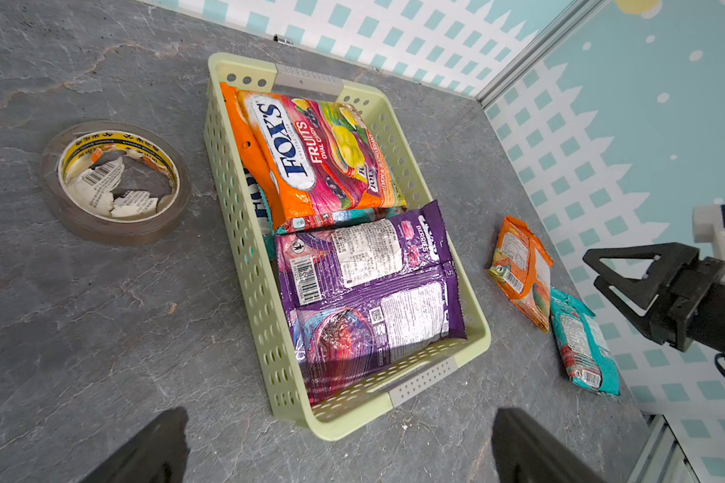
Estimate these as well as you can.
- fingertip move to the tape roll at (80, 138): left by 20.1 centimeters, up by 4.8 centimeters, forward by 19.8 centimeters
- TCP to the basket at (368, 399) along tool axis: 9.3 centimeters
- lateral gap from the fingertips to the basket: right by 2.3 centimeters
